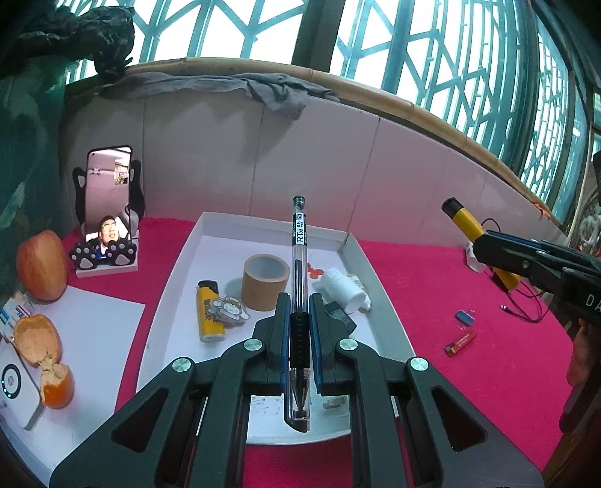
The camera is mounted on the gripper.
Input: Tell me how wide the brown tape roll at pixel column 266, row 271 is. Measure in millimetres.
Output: The brown tape roll at pixel column 266, row 271 measures 47mm across.
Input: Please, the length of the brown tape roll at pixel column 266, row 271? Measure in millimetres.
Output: The real-world length of the brown tape roll at pixel column 266, row 271 comes to approximately 67mm.
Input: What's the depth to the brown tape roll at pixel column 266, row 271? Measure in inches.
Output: In camera coordinates, the brown tape roll at pixel column 266, row 271 has a depth of 10.0in.
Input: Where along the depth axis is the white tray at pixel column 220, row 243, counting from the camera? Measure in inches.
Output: The depth of the white tray at pixel column 220, row 243 is 13.8in.
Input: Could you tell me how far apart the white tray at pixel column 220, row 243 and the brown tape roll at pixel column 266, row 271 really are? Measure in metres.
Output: Straight-line distance, the white tray at pixel column 220, row 243 to the brown tape roll at pixel column 266, row 271: 0.135m.
